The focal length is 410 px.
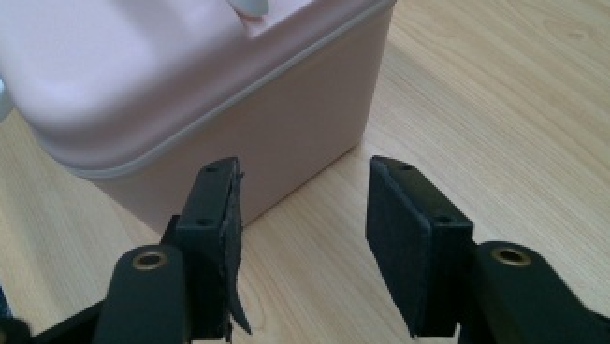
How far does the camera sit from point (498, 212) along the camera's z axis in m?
0.256

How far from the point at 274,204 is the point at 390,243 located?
0.170 metres

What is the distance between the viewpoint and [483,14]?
1.056 ft

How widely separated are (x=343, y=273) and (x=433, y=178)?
3.31 inches

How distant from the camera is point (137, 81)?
115 millimetres

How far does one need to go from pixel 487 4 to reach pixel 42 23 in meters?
0.317

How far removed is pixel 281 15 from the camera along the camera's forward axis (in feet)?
0.426

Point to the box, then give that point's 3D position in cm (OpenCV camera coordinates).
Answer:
(174, 57), at (-3.9, -3.4, 11.7)

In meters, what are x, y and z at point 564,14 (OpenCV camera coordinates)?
(0.195, -0.120, 0.319)

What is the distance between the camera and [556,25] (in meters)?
0.315

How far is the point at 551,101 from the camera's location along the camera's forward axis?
0.941 ft

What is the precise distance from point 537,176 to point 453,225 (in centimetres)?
22.4

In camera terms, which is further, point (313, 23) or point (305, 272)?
point (305, 272)

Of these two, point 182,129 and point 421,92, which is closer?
point 182,129

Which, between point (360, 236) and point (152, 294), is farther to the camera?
point (360, 236)

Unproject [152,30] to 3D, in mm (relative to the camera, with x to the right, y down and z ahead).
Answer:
(-45, -42, 116)

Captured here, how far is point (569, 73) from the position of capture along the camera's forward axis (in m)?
0.296

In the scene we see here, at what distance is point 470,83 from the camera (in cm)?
29.5
